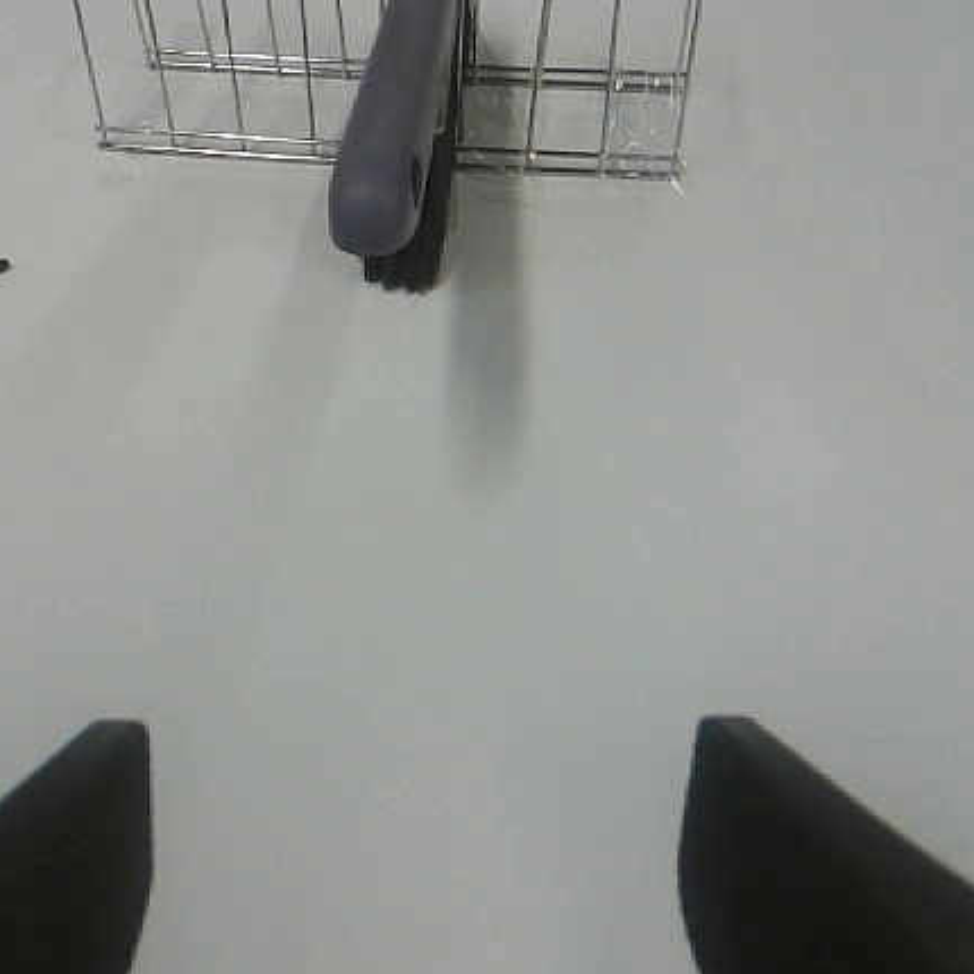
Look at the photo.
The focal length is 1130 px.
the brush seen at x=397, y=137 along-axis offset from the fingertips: 271 millimetres
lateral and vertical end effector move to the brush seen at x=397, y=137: Left: 0 millimetres; up: 53 millimetres
